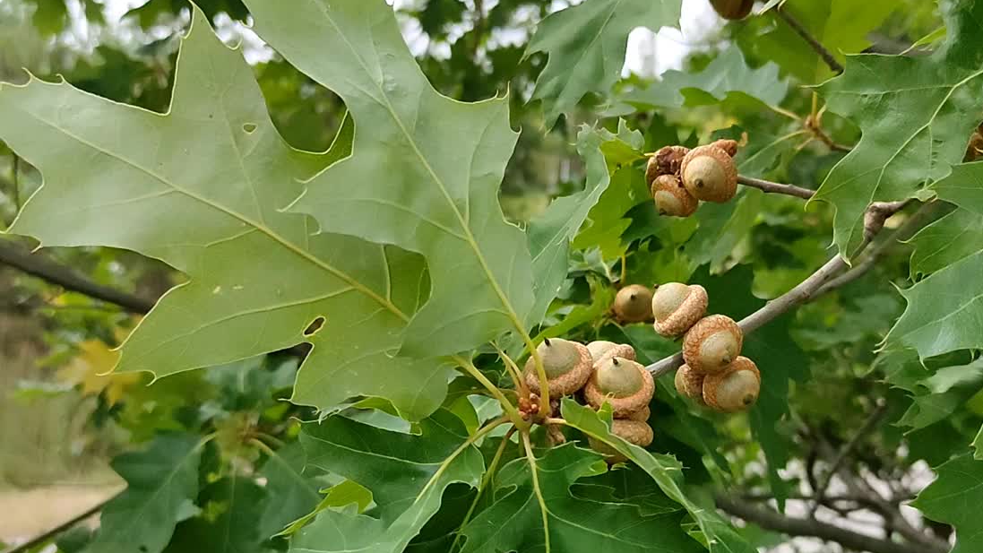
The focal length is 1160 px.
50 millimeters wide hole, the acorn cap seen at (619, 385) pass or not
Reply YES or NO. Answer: YES
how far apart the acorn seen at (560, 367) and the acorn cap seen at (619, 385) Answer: Approx. 18 millimeters
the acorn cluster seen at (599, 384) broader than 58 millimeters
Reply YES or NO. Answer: NO
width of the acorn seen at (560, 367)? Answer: Approx. 19 millimeters
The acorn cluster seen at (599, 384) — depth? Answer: Approx. 327 millimeters
